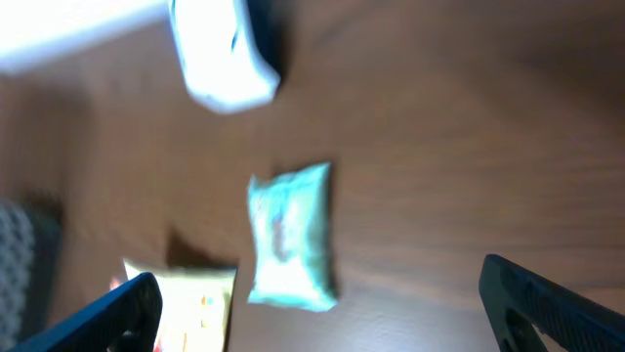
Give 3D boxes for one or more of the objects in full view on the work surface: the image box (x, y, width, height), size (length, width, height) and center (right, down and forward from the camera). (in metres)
- teal and white packet: [248, 163, 89, 149]; [0.134, 0.095, 0.029]; [-0.028, 0.060, 0.309] m

